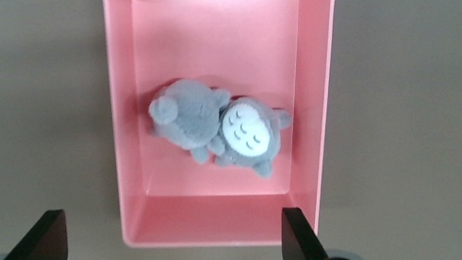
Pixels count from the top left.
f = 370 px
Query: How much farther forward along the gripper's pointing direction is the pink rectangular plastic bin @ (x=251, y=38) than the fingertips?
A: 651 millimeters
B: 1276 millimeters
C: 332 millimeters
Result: C
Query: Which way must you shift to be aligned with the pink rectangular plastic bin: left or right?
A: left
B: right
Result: B
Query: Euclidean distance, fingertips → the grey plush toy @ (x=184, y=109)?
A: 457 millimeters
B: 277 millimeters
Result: B
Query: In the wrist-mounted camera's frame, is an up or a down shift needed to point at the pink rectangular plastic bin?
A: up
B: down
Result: A
